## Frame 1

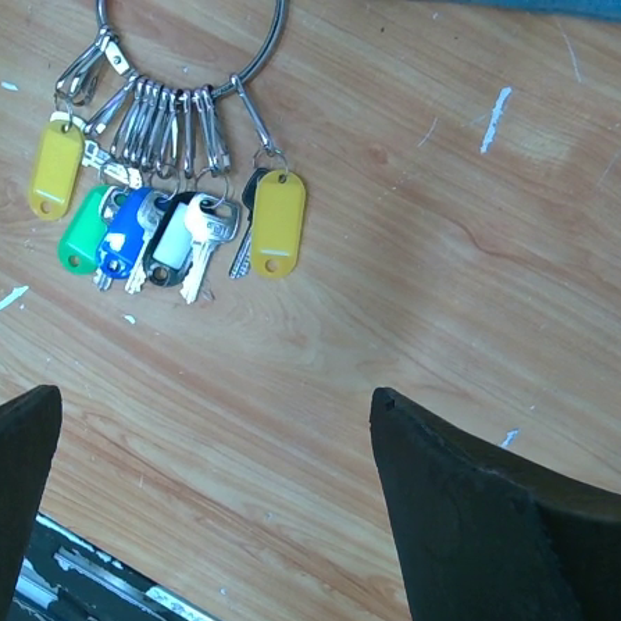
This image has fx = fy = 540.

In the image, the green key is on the left.
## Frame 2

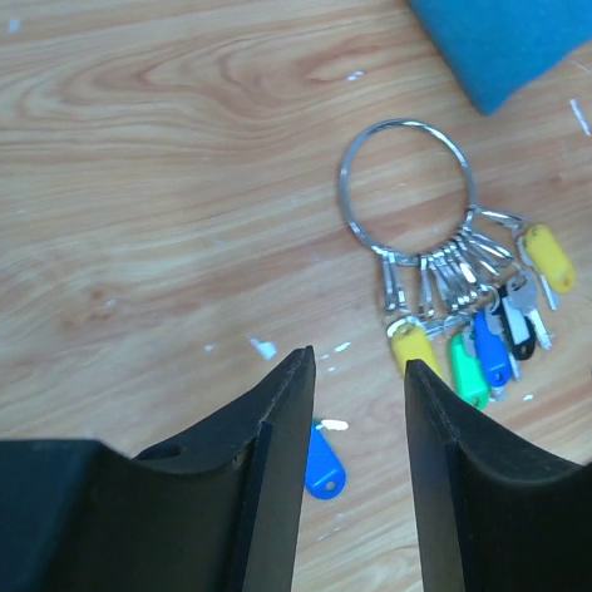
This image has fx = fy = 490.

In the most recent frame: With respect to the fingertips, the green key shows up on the right side of the frame.
